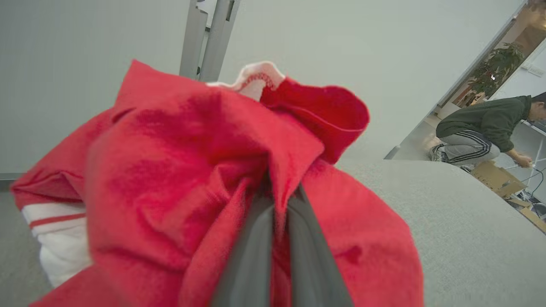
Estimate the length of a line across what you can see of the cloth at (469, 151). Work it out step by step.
True span ≈ 26.6 cm
Edges: (464, 130), (472, 164)
Span in pixels = √((472 - 464)² + (164 - 130)²) = 35 px
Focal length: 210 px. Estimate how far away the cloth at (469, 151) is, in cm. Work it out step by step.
Depth = focal length × true span / span in pixels = 210 × 26.6 / 35 = 159.6 cm
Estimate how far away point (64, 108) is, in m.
0.367
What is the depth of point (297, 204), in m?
0.081
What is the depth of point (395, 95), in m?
0.730
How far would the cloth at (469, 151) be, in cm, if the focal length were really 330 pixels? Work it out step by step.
Depth = focal length × true span / span in pixels = 330 × 26.6 / 35 = 250.8 cm
